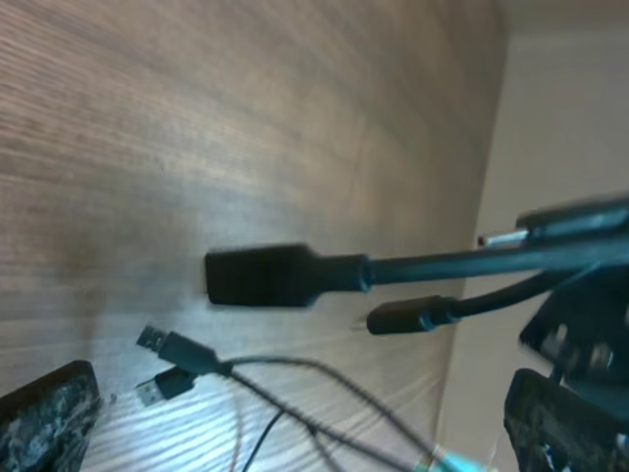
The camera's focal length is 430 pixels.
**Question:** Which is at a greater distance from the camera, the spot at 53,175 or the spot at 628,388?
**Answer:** The spot at 53,175.

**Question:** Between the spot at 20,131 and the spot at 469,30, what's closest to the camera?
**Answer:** The spot at 20,131.

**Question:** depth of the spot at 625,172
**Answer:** 69.0 cm.

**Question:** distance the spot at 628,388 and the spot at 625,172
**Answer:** 67.6 cm.

